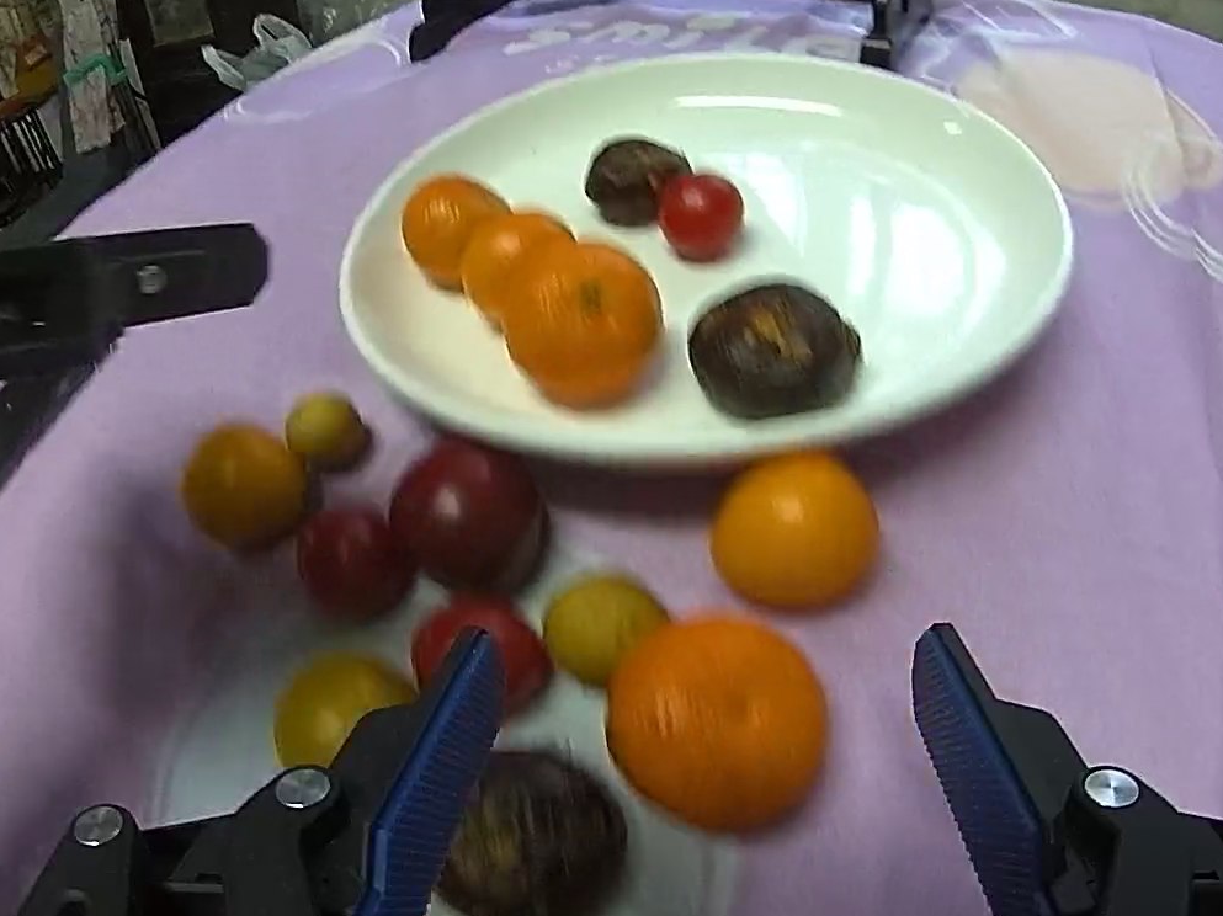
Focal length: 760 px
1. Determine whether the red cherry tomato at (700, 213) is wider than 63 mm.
nope
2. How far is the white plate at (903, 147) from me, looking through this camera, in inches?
approx. 11.9 in
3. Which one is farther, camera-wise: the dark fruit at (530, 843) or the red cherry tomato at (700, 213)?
the red cherry tomato
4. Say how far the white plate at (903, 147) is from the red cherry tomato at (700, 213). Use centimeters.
approx. 11.1 cm
